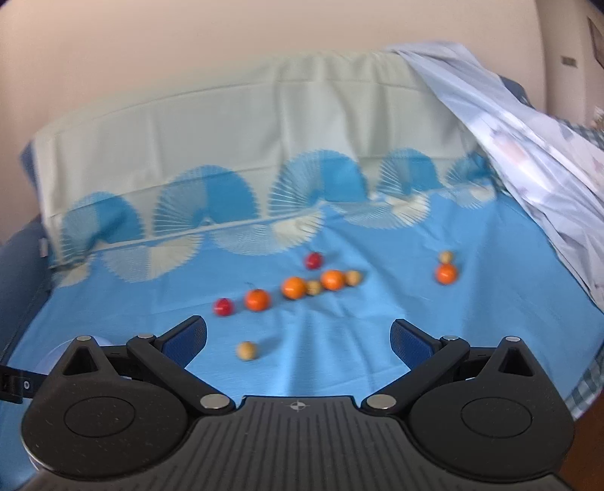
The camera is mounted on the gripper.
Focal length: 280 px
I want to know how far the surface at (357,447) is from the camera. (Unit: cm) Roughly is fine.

4

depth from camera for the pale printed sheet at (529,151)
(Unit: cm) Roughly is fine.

55

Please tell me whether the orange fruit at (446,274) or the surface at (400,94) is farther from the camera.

surface at (400,94)

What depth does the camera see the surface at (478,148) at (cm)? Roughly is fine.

79

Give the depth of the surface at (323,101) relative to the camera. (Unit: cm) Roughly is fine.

65

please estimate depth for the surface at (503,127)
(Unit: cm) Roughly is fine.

59

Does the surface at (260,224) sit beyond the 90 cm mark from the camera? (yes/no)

No

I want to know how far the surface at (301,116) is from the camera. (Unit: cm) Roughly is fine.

65

